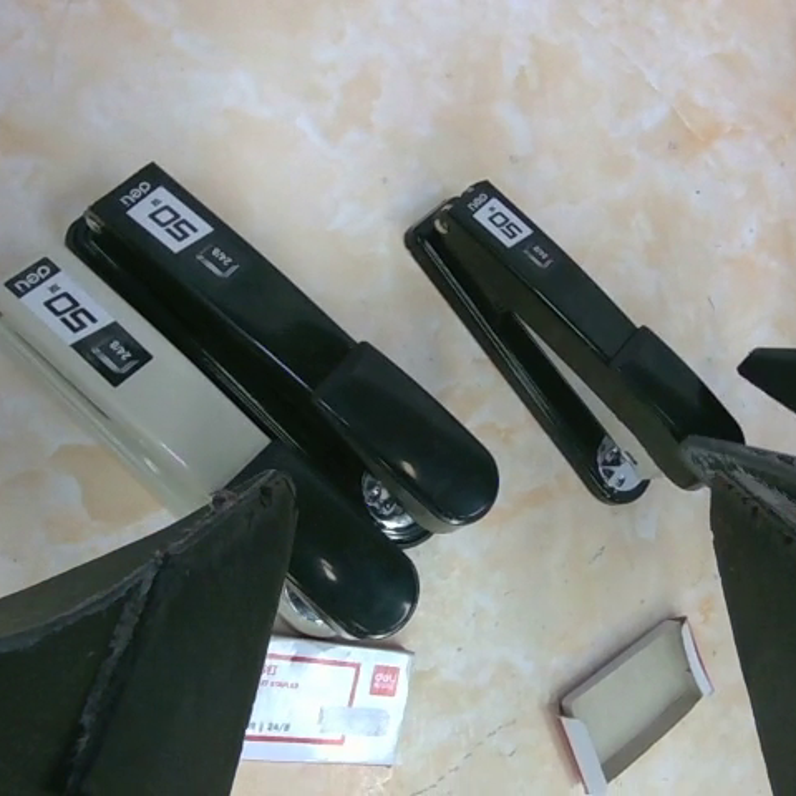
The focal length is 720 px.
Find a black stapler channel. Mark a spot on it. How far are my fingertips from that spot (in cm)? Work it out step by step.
Where the fingertips would meet: at (500, 491), depth ~ 14.9 cm
Black stapler channel: at (614, 393), depth ~ 27.0 cm
Ahead = object depth - fingertip depth = 27.0 - 14.9 = 12.1 cm
Right of the fingertips ~ 4.3 cm
Down from the fingertips ~ -2.1 cm
Distance = sqrt(ahead**2 + right**2 + down**2) = sqrt(12.1**2 + 4.3**2 + (-2.1)**2) = 13.0 cm
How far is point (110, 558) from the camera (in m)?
0.098
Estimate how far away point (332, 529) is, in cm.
19.9
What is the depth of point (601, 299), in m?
0.263
